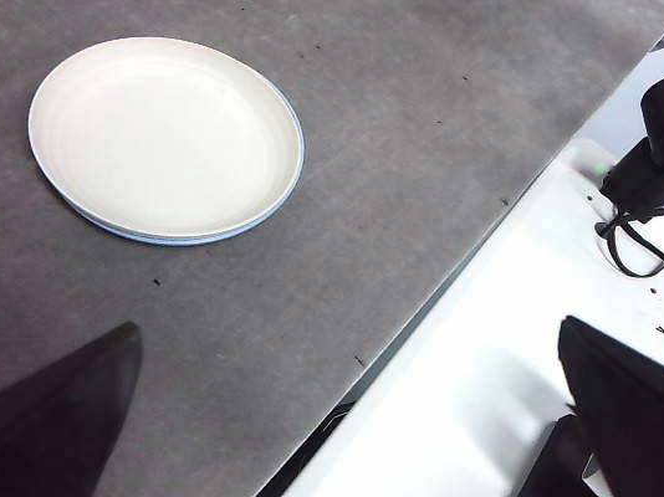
In this image, the depth of the white plate located at <163, 138> is roughly 0.48m.
In reality, the white plate located at <163, 138> is 0.21m wide.
